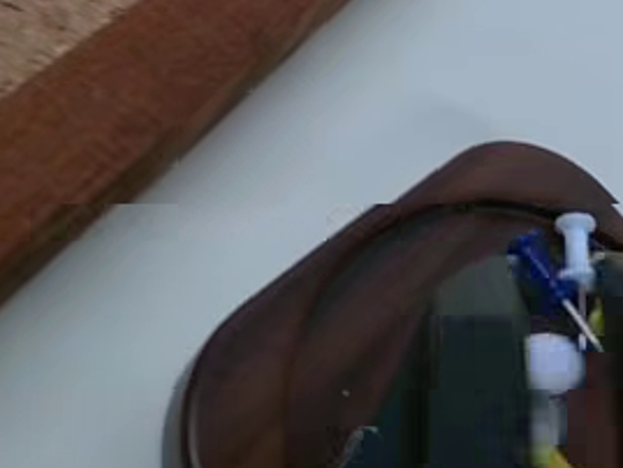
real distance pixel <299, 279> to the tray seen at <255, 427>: 2.4 centimetres
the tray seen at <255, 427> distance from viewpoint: 12.4 centimetres
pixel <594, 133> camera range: 18.8 centimetres
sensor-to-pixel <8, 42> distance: 13.5 centimetres
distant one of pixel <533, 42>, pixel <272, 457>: Pixel <533, 42>
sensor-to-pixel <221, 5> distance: 14.9 centimetres
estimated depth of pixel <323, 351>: 13.2 centimetres
